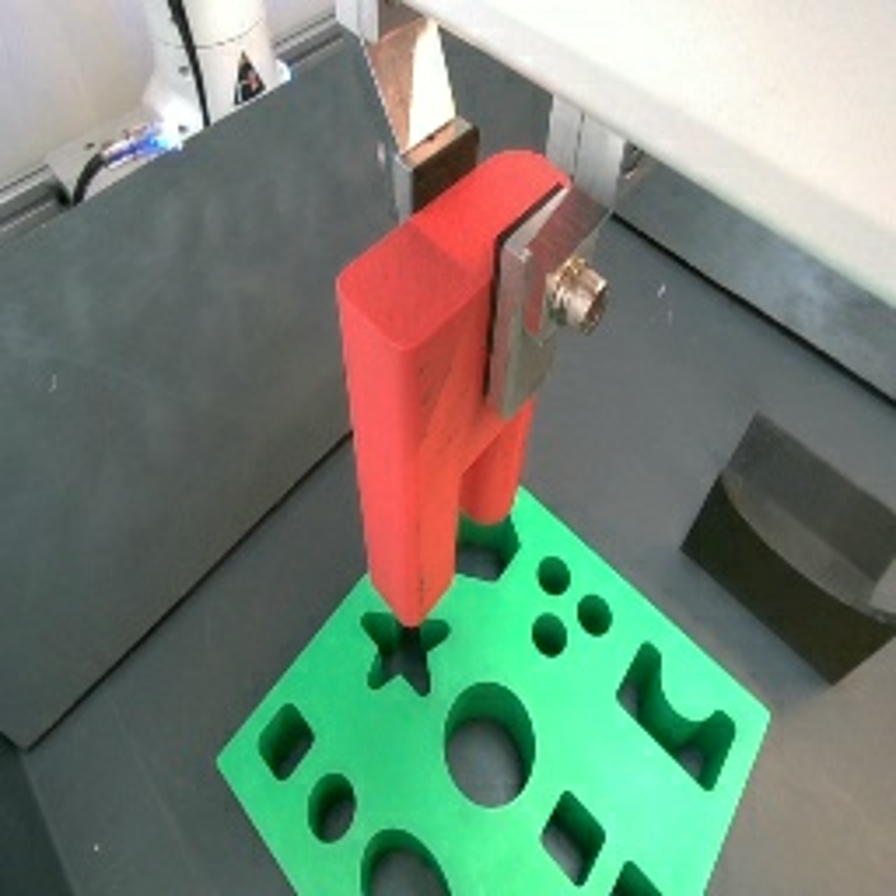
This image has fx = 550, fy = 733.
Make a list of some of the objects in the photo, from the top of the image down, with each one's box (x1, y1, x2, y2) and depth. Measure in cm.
- black curved block: [682, 416, 896, 682], 36.4 cm
- green shape sorting board: [220, 490, 770, 896], 31.7 cm

